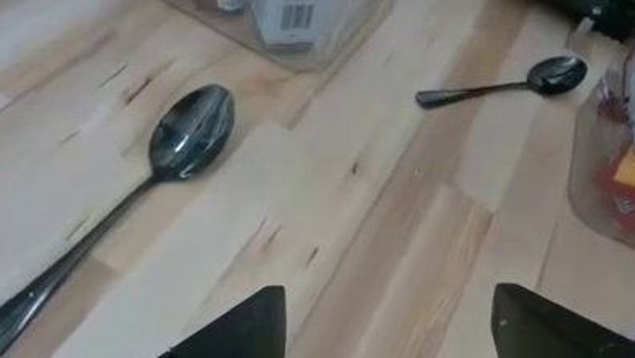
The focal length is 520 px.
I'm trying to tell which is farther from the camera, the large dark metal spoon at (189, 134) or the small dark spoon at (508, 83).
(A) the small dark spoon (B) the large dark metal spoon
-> A
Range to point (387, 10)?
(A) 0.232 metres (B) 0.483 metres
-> B
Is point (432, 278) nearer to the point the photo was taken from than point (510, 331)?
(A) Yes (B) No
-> B
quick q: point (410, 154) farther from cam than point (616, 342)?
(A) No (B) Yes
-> B
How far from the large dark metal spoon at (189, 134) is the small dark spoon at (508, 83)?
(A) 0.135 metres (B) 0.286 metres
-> B
